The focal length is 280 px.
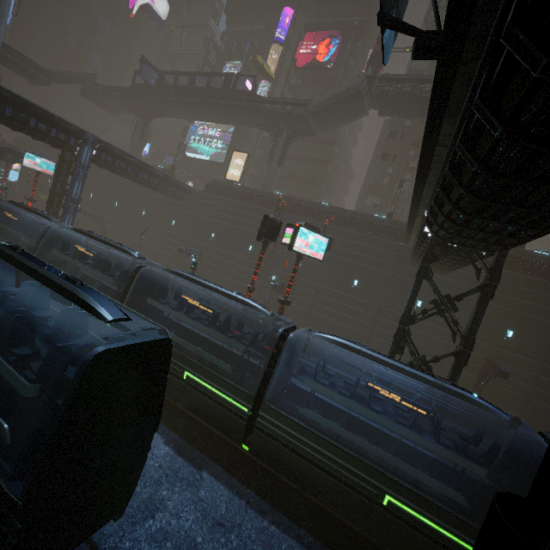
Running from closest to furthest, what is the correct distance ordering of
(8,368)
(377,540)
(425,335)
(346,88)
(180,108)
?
(8,368)
(377,540)
(425,335)
(346,88)
(180,108)

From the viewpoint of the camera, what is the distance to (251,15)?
47.3 m

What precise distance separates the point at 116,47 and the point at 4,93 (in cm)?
6908

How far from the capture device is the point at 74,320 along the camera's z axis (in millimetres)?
7129

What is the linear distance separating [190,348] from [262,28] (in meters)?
56.9

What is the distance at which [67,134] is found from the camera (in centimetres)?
2205

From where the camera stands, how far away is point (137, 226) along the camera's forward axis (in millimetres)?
38531

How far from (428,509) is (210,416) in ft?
25.6

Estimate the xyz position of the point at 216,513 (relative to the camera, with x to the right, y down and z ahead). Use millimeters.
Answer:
(-1861, 7649, 8820)

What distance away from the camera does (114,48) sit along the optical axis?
220 feet

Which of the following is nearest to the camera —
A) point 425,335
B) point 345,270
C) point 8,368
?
point 8,368

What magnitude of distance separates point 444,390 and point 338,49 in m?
45.5

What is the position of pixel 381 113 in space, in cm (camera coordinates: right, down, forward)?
(1200, -1817, 3084)

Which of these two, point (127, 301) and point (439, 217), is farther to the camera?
point (127, 301)

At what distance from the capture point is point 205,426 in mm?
12359

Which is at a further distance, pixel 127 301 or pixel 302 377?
pixel 127 301

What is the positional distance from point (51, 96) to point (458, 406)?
105059 millimetres

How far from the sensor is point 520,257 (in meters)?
21.9

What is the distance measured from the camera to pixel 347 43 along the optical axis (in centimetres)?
4059

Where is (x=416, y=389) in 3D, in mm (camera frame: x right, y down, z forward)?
(5309, 4309, 10328)

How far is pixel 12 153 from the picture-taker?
98.1 feet

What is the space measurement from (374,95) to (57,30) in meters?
90.4

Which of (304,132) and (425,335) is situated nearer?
(425,335)
